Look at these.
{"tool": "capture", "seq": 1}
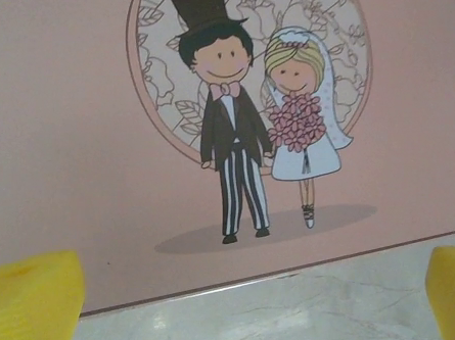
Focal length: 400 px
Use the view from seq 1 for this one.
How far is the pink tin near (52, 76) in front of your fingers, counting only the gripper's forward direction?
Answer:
The pink tin near (52, 76): 7 centimetres.
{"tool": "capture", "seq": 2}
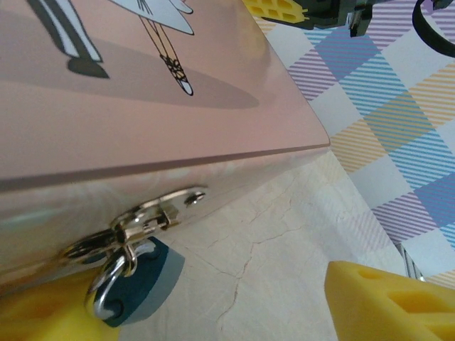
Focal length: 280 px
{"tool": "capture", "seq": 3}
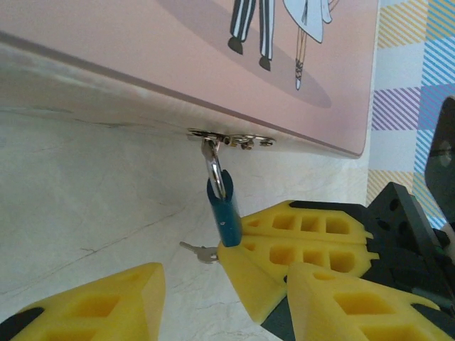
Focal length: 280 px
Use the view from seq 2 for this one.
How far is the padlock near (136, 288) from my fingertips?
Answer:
I'd put it at 3 centimetres.
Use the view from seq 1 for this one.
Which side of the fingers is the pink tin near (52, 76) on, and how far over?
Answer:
7 centimetres to the left to line up with the pink tin near (52, 76).
